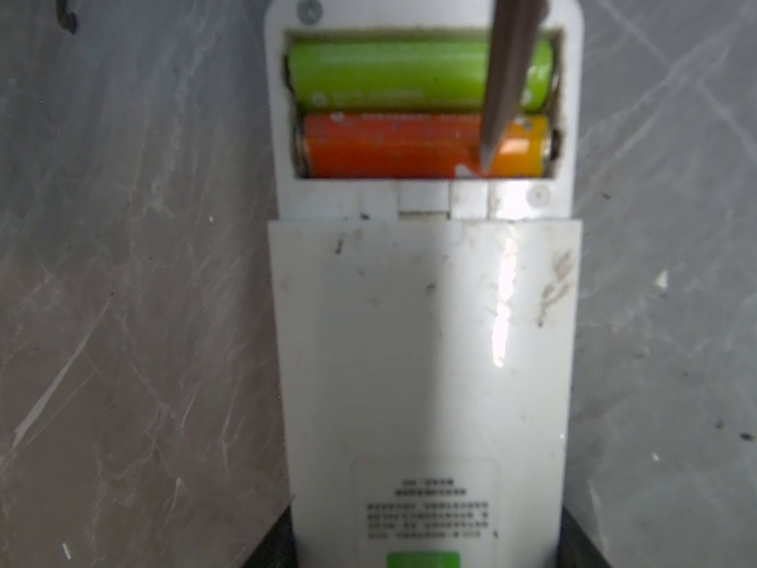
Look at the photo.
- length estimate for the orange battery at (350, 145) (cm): 4
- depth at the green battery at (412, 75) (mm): 65
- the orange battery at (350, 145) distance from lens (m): 0.07
